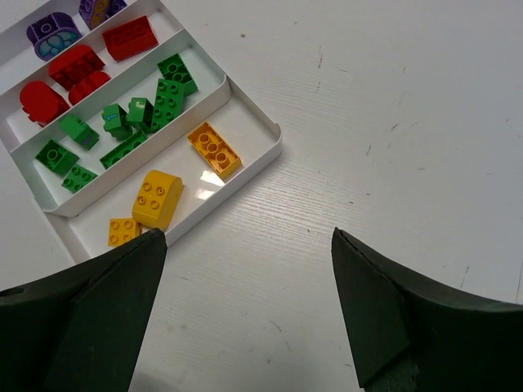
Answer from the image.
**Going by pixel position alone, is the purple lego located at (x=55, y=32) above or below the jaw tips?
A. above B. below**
A

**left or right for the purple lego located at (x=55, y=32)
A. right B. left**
B

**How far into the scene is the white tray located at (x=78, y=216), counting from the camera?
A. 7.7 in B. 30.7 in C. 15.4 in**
C

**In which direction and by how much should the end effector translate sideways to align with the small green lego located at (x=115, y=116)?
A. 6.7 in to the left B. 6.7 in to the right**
A

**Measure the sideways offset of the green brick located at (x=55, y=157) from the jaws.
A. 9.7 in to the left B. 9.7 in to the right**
A

